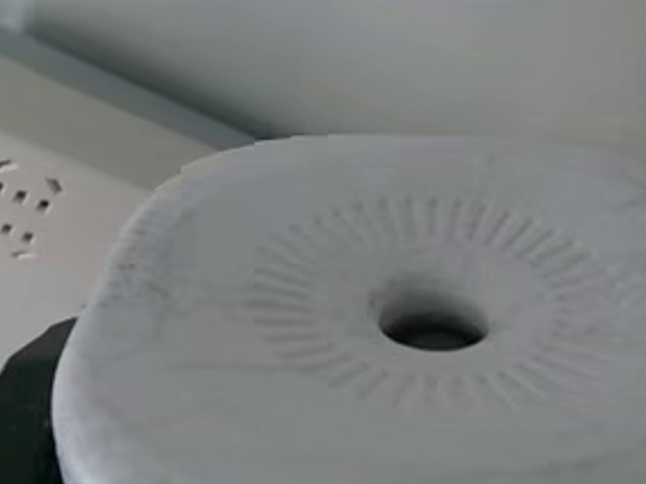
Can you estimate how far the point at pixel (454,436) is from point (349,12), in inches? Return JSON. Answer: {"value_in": 6.6}
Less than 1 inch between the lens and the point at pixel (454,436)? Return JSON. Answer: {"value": false}
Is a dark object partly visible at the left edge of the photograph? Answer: Yes, a dark object is partly visible at the lower left edge.
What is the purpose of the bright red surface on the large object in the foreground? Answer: The surface of the large foreground object is not bright red; it is a pale greyish white.
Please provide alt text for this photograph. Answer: A close-up shows a pale, rounded plastic-looking object with a central hole encircled by short radiating ridges.
